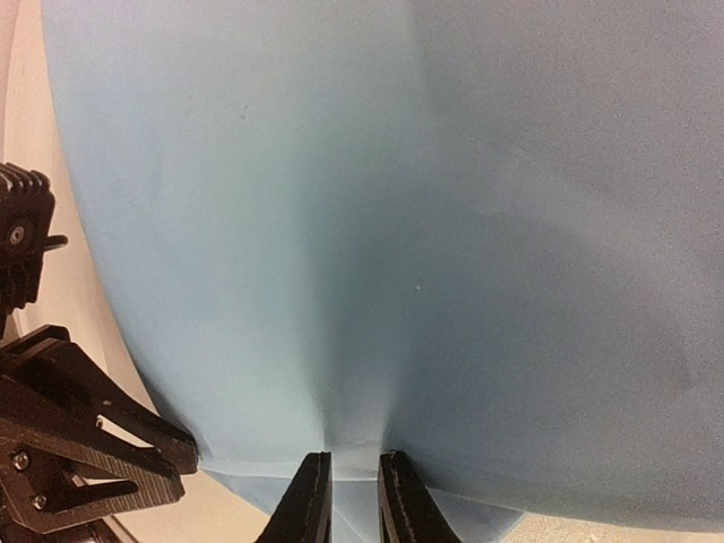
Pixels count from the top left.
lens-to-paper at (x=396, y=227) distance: 8.0cm
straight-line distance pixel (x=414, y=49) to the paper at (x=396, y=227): 3.7cm
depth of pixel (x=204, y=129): 10.5cm
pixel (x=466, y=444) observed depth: 7.8cm
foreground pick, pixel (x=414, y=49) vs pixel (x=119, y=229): pixel (x=414, y=49)
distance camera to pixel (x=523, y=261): 6.5cm
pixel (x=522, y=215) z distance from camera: 6.3cm
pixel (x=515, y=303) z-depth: 6.8cm
